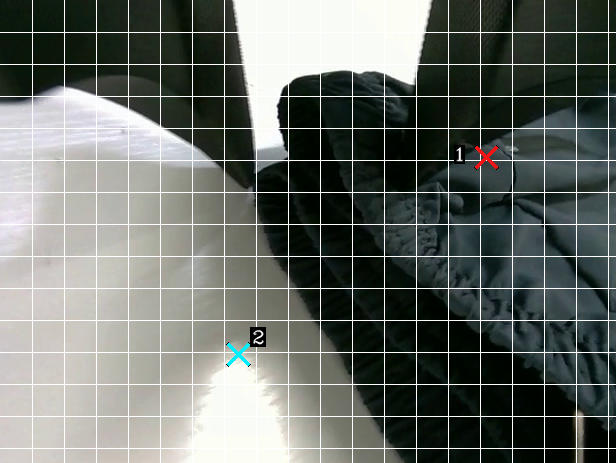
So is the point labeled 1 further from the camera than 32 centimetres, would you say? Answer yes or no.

No

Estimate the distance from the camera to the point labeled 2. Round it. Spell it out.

Twelve centimetres

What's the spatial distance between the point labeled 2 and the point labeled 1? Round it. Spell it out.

Eleven centimetres

